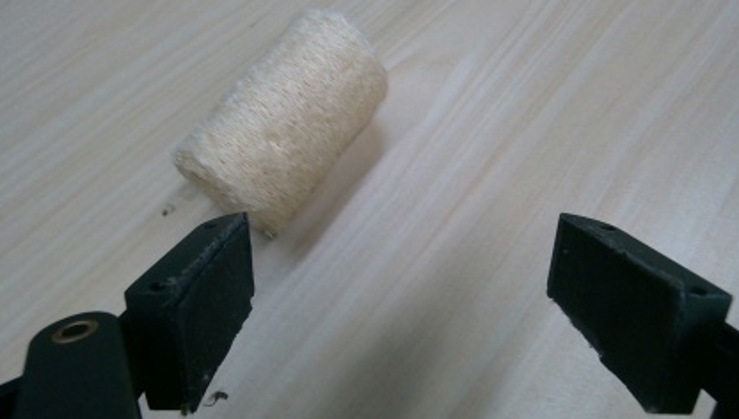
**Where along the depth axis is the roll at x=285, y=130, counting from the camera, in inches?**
Somewhere near 5.3 inches.

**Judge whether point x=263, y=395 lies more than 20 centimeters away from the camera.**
nope

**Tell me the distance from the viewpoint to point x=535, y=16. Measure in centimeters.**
Roughly 20.8 centimeters from the viewpoint.

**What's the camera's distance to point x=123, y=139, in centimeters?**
About 19.1 centimeters from the camera.

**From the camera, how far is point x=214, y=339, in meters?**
That's 0.075 meters.

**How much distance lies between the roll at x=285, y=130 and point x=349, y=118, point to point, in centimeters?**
Approximately 2.8 centimeters.

